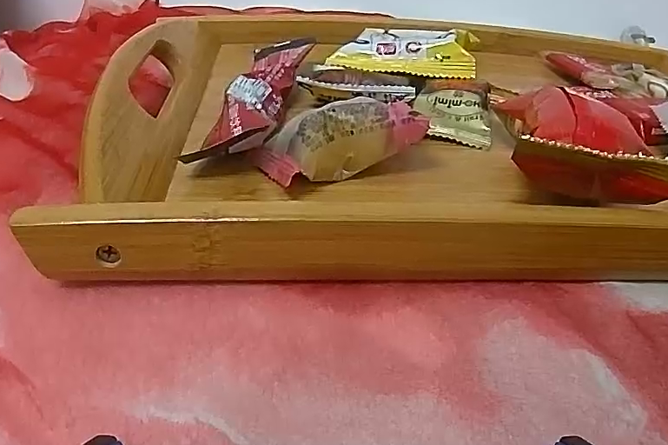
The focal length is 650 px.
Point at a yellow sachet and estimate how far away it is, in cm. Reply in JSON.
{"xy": [404, 56], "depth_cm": 31.1}
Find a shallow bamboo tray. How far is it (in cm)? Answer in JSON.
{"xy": [434, 254], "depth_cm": 19.7}
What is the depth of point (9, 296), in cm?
19.5
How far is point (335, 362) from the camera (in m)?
0.18
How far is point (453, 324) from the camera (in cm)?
19.1
